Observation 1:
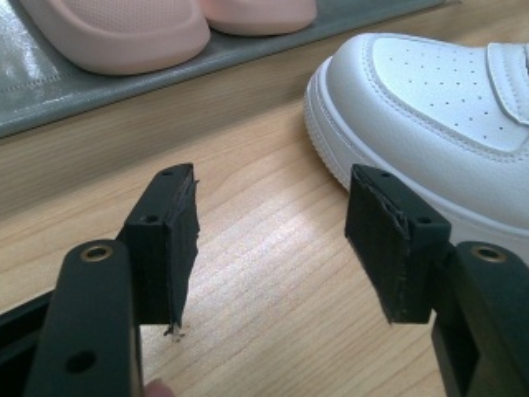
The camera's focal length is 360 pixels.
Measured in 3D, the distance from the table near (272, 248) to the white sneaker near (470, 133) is 9.9 centimeters.
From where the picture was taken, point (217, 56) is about 21.9 centimeters away.
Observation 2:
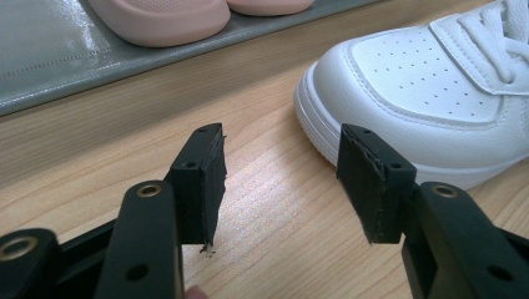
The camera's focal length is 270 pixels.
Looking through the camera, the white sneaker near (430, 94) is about 14.8 centimeters away.
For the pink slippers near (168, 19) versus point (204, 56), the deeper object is point (204, 56).
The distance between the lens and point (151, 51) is 18.5 centimeters.
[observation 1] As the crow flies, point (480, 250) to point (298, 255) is 9.7 centimeters.
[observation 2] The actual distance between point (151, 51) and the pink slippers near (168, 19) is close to 2.7 centimeters.
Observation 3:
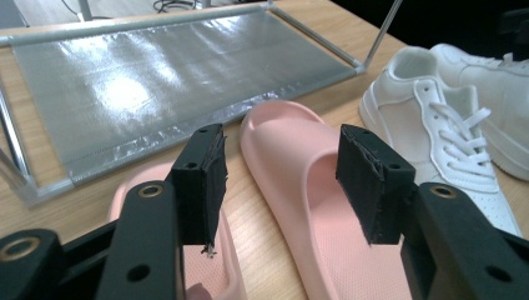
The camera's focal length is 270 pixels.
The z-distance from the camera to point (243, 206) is 25.2 centimeters.
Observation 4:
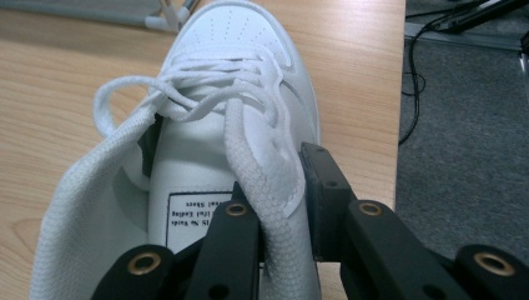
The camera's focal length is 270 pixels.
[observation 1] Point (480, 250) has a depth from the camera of 7.5 centimeters.
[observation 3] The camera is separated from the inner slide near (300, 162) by 20.6 centimeters.
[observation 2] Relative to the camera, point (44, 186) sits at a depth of 13.4 centimeters.
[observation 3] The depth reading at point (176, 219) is 6.5 centimeters.
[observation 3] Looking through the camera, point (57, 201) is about 22.3 centimeters away.
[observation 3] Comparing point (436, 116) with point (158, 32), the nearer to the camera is point (436, 116).
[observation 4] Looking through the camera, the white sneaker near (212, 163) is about 11.4 centimeters away.
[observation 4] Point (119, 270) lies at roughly 5.5 centimeters from the camera.
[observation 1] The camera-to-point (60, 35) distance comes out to 17.9 centimeters.
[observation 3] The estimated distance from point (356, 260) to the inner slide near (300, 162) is 8.6 centimeters.
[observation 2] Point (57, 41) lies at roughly 17.8 centimeters from the camera.
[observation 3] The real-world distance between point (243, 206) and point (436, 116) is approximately 20.3 centimeters.
